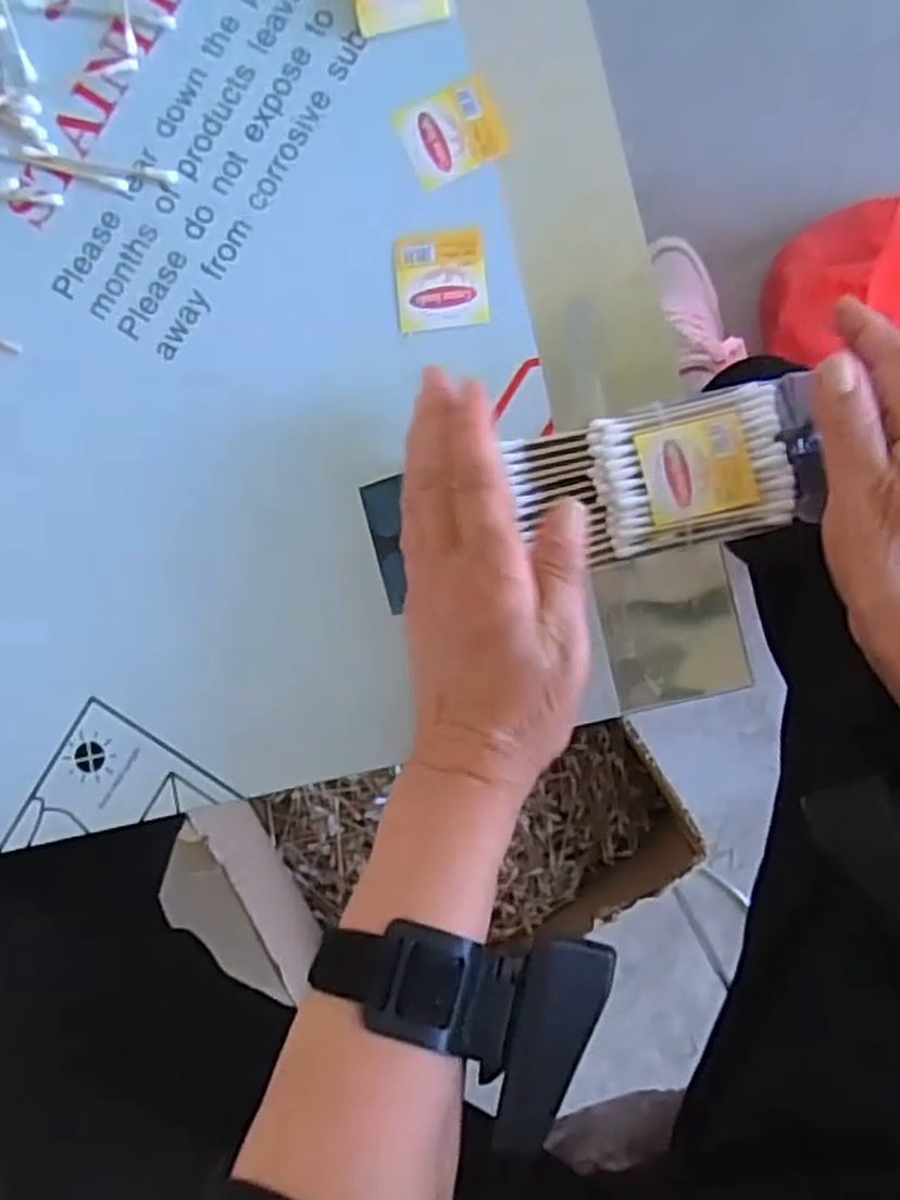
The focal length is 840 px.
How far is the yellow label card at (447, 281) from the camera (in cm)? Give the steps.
Opposite edges: (435, 231), (446, 330)
Real size ~ 4.4 cm
Size in the image = sqrt((446 - 435)**2 + (330 - 231)**2) = 100 px
Distance from the camera = focal length * real size / size in the image = 840 * 4.4 / 100 = 37.0 cm
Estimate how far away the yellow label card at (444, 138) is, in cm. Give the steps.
Opposite edges: (406, 154), (497, 108)
Real size ~ 4.6 cm
Size in the image = sqrt((497 - 406)**2 + (154 - 108)**2) = 102 px
Distance from the camera = focal length * real size / size in the image = 840 * 4.6 / 102 = 37.9 cm
